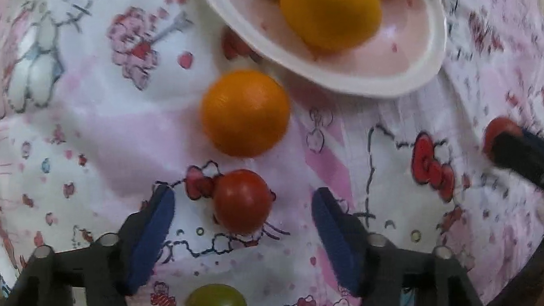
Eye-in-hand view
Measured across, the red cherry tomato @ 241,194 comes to 29 mm.
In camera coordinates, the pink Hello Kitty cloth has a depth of 123 mm.
